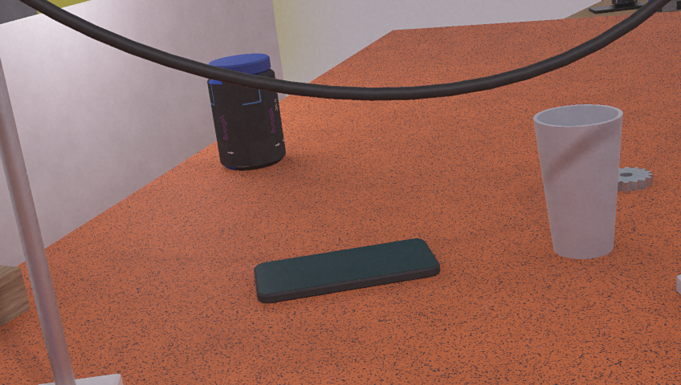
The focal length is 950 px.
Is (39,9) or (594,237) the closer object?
(39,9)

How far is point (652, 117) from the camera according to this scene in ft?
3.650

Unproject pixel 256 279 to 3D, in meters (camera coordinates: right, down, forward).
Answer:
(-0.068, 0.070, 0.767)

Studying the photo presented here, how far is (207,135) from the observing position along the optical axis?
1.788 metres

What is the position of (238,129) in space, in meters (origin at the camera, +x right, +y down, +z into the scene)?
(-0.117, -0.072, 1.082)

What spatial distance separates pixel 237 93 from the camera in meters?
1.068

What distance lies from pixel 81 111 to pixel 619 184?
850mm

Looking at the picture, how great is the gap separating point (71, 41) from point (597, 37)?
3.350 feet

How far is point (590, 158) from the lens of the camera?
28.11 inches

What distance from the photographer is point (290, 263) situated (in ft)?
2.594

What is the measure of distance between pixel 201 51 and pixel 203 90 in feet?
0.234

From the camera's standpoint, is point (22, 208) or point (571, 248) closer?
point (22, 208)

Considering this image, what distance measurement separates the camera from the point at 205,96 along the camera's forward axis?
1.780 m

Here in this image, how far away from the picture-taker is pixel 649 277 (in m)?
0.702

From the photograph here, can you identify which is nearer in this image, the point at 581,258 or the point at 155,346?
the point at 155,346

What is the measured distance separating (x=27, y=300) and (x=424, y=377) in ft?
1.183

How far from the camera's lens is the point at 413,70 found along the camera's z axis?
154.4cm
